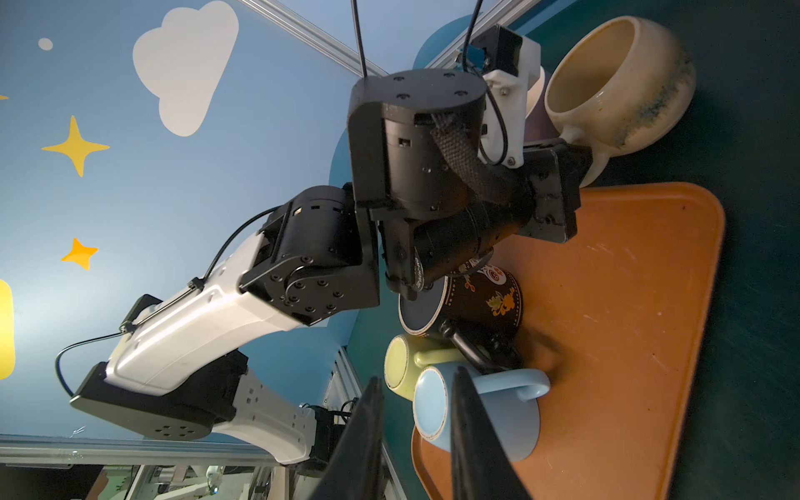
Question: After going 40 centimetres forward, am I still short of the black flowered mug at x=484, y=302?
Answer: no

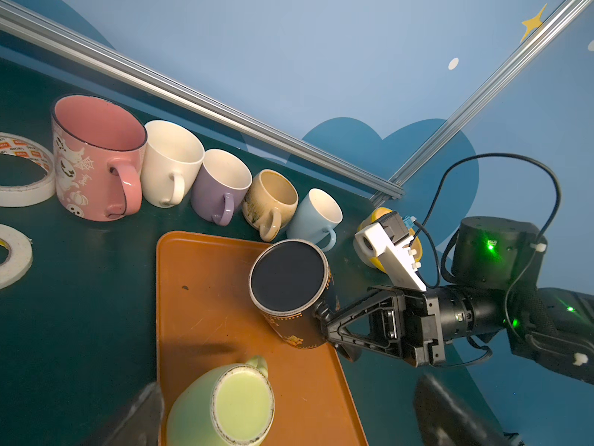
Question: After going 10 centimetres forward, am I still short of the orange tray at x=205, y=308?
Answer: yes

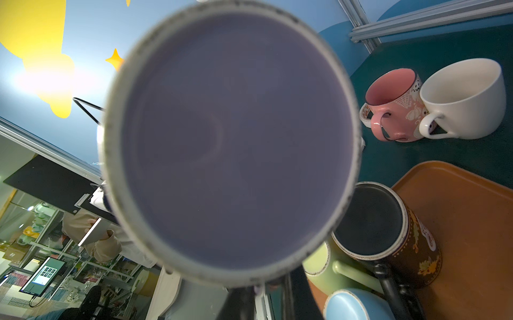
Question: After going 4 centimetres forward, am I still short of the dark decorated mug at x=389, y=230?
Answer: yes

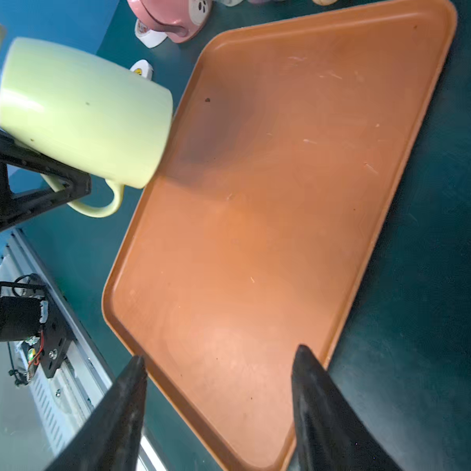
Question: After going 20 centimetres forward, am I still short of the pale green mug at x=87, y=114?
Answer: no

